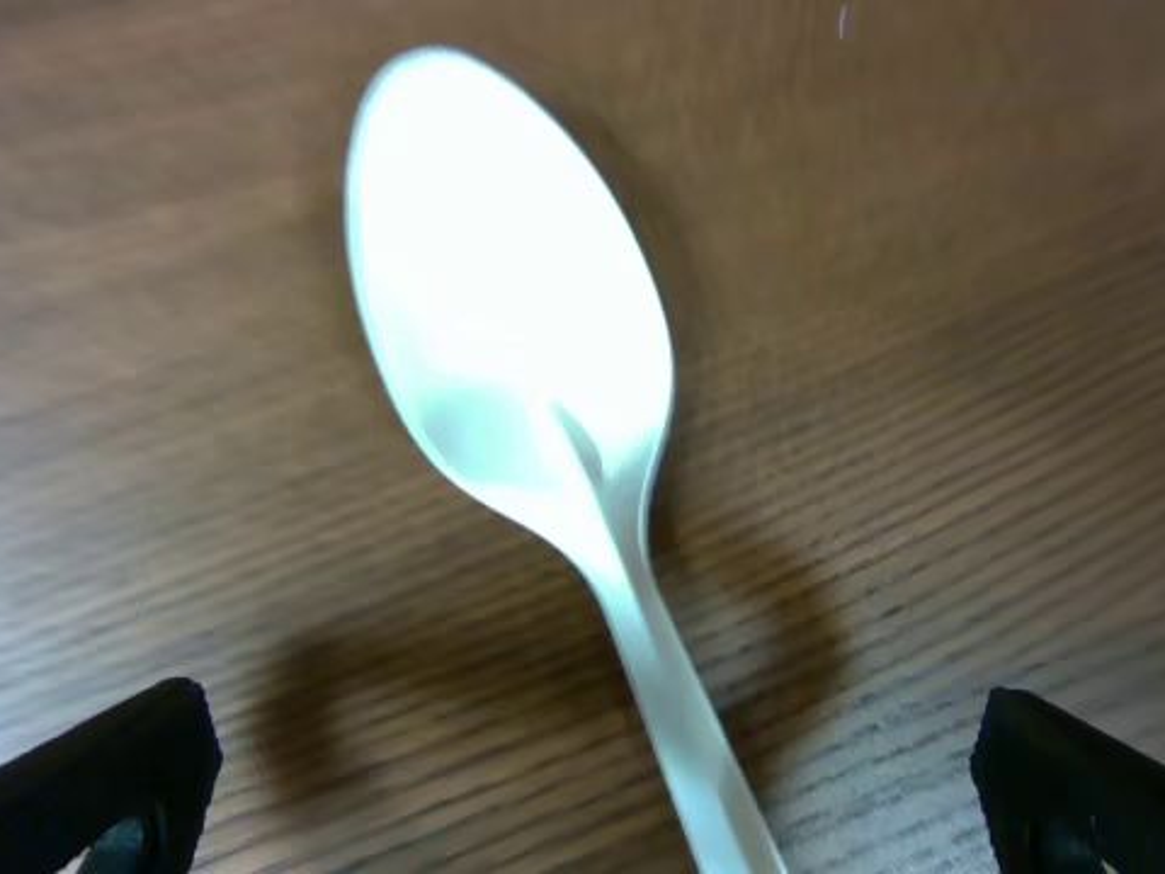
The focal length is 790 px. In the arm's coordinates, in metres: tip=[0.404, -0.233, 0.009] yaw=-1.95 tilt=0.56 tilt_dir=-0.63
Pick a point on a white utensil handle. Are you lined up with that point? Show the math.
White utensil handle: at (641, 620)
Going straight down, the gripper lands at: (575, 696)
Gap right in the image ≈ 0.007 m
Gap up in the image ≈ 0.012 m
Image right, in the arm's axes = (cos(yaw), sin(yaw)) = (cos(-1.95), sin(-1.95)) = (-0.370, -0.929)
Image up, in the arm's axes = (-sin(yaw), cos(yaw)) = (0.929, -0.370)
Move = gap right × image right + gap up × image up = 0.007 × (-0.370, -0.929) + 0.012 × (0.929, -0.370) = (0.009, -0.011) m
Target = tip + move = (0.404, -0.233) + (0.009, -0.011) = (0.413, -0.244) m
Length of the move = √(0.009² + (-0.011)²) = 0.014 m
Lined up (within 0.02 m)? 0.014 < 0.02, so yes
